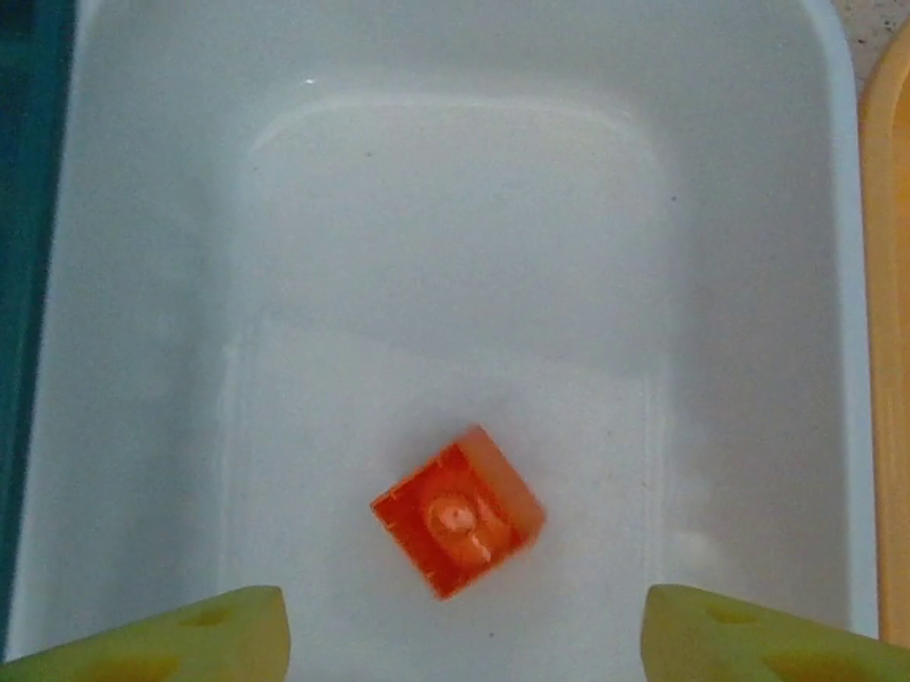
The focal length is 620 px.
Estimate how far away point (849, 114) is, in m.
0.12
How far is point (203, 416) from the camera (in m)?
0.17
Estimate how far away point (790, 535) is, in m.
0.13
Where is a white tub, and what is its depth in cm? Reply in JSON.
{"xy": [421, 190], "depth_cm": 18.5}
